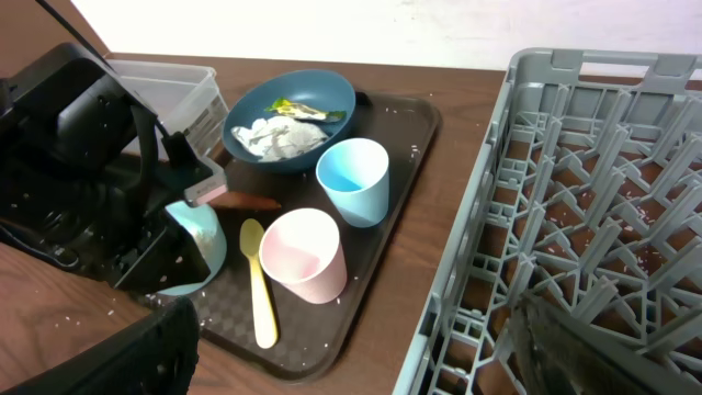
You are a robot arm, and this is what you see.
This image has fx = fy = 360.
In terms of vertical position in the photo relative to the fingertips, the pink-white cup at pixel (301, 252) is further up.
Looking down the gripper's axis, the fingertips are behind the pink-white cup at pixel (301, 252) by 24 centimetres.
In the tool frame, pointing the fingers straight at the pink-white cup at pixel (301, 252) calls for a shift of 5 centimetres left and 14 centimetres down.
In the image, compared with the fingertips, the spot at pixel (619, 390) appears lower.
